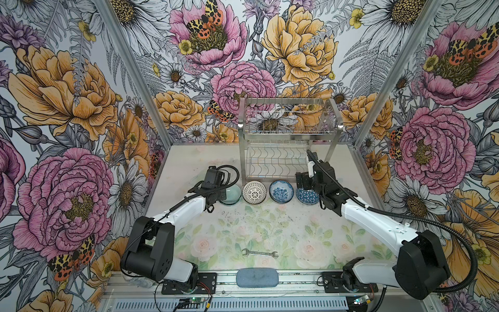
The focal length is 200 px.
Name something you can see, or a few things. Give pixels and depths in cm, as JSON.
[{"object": "white maroon triangle bowl", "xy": [254, 192], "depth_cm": 97.4}, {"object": "blue floral porcelain bowl", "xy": [281, 191], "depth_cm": 98.0}, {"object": "aluminium front rail", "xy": [291, 284], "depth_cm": 76.9}, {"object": "steel open-end wrench", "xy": [247, 252], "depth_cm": 82.1}, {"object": "blue grey oval sponge", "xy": [245, 278], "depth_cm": 74.0}]
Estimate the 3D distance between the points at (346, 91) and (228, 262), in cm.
98.7
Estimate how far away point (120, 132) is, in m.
0.82
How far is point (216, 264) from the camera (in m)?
0.80
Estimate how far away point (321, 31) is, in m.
0.81
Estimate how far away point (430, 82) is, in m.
0.76
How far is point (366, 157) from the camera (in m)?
1.20
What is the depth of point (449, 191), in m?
0.69
